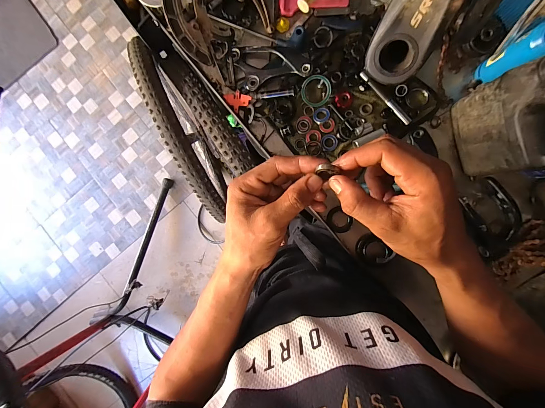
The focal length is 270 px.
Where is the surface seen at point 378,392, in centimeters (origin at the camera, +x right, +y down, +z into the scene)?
(7.9, 14.2, 20.4)

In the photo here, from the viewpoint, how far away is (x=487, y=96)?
377mm

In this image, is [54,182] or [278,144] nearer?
[278,144]

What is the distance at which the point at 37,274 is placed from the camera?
4.725ft

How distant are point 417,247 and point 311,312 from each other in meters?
0.147

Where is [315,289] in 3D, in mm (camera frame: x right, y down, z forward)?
(56, 113, 358)

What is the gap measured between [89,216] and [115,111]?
56.3 cm

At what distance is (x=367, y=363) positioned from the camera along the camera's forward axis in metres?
0.236

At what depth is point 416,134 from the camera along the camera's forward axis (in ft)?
1.577

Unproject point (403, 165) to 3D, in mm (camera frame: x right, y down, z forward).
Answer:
(102, -31, 213)

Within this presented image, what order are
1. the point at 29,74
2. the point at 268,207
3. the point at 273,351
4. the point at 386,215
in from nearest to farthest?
the point at 386,215 → the point at 268,207 → the point at 273,351 → the point at 29,74

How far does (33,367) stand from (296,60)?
4.032 feet

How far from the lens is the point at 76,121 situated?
4.640 feet

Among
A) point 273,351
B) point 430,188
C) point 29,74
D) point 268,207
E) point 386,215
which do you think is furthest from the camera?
point 29,74

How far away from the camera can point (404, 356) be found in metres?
0.236

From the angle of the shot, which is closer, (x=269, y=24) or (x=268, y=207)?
(x=268, y=207)

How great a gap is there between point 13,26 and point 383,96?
1912 millimetres

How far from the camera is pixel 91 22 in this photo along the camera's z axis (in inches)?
54.44

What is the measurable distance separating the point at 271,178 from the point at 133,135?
4.537 ft

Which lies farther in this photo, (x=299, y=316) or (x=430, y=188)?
(x=299, y=316)

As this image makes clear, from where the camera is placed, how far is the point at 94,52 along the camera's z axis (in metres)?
1.388

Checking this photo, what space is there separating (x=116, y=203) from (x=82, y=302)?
0.576 meters

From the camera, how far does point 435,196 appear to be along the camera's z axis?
0.205 metres
